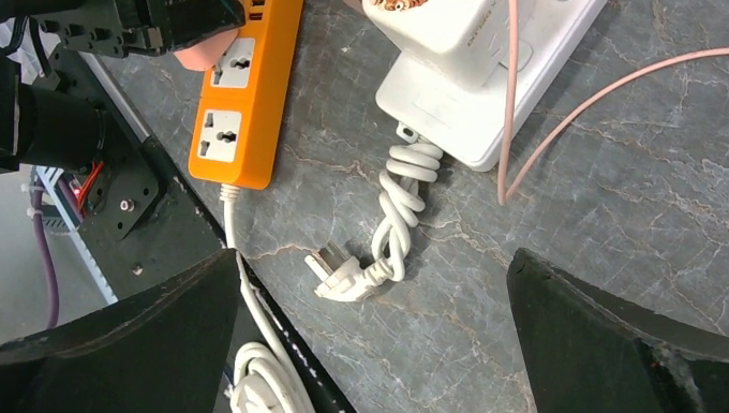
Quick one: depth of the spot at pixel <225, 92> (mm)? Maybe 313 millimetres.
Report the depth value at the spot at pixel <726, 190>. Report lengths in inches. About 8.7 inches.
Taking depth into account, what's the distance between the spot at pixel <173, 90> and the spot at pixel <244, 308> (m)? approx 0.190 metres
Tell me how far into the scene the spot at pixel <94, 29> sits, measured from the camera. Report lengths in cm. It's roughly 22.4 centimetres from the lens.
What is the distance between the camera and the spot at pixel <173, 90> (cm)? Estimated at 38.7 centimetres.
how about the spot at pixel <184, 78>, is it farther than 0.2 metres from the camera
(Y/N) Y
